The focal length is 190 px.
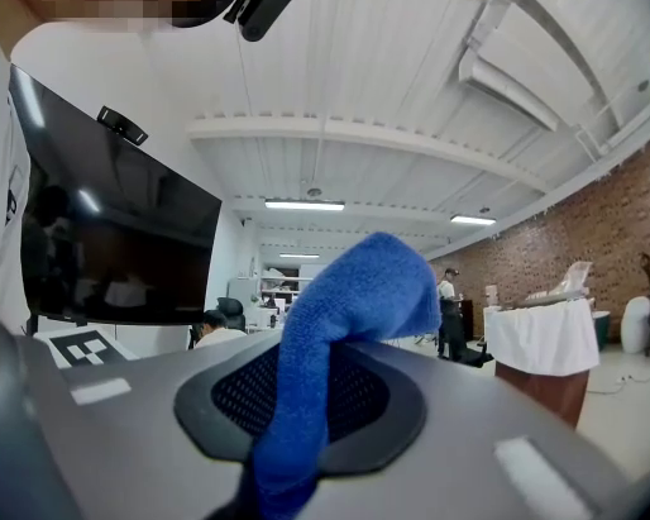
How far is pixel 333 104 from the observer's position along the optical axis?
57.21 inches

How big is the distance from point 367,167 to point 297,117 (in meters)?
1.165

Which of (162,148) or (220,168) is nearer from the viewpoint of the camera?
(162,148)

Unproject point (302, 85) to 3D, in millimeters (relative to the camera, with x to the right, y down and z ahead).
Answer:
(-161, -1498, 1245)

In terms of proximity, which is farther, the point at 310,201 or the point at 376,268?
the point at 310,201

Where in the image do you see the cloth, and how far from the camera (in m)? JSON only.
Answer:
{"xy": [343, 314], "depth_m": 0.086}

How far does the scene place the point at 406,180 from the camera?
2608 millimetres

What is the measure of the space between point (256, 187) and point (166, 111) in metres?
1.794

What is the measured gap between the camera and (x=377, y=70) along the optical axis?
1.103 m

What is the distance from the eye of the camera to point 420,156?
210.5cm

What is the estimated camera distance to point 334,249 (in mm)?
4712

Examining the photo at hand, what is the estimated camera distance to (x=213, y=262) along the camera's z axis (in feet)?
8.024

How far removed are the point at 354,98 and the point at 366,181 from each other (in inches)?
54.12

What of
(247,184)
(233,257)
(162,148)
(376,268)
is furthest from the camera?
(233,257)

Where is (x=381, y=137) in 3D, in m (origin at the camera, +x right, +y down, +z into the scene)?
(0.592, -1.218, 1.667)

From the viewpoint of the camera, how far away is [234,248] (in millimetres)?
3365

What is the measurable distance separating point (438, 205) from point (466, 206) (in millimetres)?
644

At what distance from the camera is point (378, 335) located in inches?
3.88
